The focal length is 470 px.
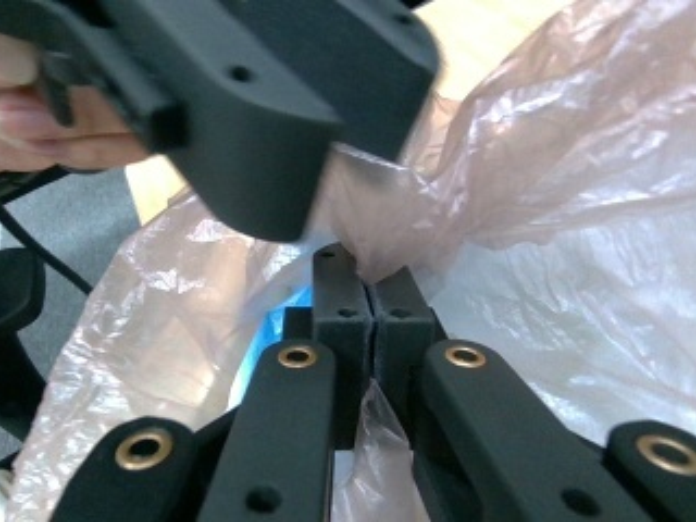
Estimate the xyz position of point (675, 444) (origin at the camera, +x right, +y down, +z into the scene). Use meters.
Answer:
(0.041, 0.023, 0.063)

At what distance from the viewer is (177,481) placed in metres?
0.05

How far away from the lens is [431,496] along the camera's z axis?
0.251 ft

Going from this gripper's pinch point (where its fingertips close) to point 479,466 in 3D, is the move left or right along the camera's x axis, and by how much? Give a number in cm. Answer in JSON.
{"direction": "right", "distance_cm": 1.8}

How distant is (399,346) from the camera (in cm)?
8.6

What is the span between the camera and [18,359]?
1.424ft

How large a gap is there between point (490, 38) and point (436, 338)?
43.8 centimetres

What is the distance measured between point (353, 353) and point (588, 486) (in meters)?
0.04

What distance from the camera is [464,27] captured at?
47.0cm

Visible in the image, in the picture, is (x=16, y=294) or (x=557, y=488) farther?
(x=16, y=294)

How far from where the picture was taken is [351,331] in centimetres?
8.4

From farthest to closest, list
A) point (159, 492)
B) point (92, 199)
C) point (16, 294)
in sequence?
point (92, 199) > point (16, 294) > point (159, 492)

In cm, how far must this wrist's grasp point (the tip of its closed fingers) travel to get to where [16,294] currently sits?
37.0

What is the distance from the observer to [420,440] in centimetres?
8.2

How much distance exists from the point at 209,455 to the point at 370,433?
0.04m

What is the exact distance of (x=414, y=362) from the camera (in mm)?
87

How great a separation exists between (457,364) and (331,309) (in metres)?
0.02

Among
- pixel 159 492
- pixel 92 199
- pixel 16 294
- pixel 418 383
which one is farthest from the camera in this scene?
pixel 92 199

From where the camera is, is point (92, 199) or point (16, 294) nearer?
point (16, 294)

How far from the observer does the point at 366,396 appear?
8.9 centimetres

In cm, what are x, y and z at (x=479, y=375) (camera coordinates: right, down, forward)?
(2.0, 1.7, 7.4)

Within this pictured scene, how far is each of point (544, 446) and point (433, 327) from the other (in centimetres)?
3.0

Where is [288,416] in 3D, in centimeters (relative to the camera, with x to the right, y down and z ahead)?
(-0.8, 2.1, 6.3)

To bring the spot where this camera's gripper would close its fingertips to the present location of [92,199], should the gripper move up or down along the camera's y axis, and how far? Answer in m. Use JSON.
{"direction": "up", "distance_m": 0.226}

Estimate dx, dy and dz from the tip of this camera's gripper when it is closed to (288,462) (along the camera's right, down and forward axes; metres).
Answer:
(-0.006, 0.016, -0.057)

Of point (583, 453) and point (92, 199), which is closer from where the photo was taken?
point (583, 453)

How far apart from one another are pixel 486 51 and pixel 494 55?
12 mm
